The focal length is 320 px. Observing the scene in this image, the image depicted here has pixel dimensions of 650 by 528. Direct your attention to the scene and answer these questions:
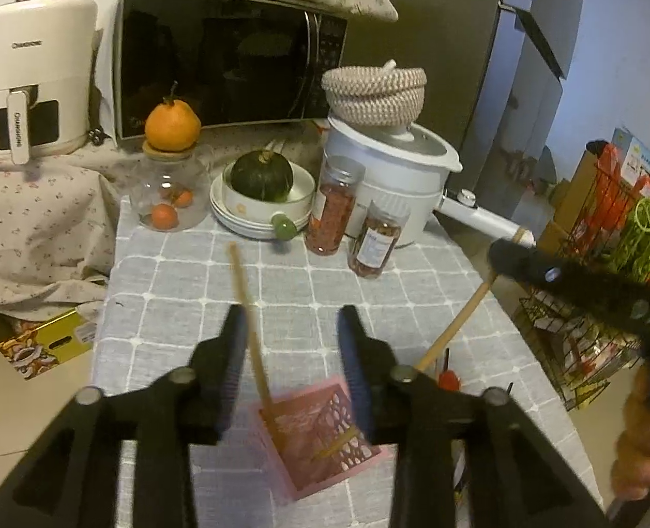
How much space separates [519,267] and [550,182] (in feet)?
9.130

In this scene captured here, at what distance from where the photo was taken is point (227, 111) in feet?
1.629

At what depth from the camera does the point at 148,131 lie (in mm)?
356

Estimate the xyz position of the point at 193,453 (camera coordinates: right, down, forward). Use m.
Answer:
(-0.115, 0.179, 0.238)

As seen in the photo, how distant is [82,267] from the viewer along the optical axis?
471 millimetres

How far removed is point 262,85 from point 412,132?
286mm

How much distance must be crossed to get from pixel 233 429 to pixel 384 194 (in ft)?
1.199

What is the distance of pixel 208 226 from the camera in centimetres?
47.9

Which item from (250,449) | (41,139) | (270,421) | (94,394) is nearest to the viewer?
(94,394)

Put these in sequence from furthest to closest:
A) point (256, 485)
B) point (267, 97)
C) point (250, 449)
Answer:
point (267, 97) → point (250, 449) → point (256, 485)

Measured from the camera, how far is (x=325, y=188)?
1.416 ft

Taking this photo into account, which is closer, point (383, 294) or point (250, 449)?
point (250, 449)

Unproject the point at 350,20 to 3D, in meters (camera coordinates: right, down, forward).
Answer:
(0.089, -0.660, 0.686)

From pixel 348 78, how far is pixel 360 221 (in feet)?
0.729

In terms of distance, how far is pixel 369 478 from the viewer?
260 millimetres

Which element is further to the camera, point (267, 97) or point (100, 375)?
point (267, 97)

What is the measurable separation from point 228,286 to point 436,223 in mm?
462

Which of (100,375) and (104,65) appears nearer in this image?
(100,375)

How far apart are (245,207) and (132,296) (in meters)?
0.202

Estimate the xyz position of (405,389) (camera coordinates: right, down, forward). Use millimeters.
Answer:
(22, 33, 77)

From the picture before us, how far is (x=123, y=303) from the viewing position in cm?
33.1

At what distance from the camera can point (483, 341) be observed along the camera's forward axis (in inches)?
16.91

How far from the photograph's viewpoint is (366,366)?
0.292 feet
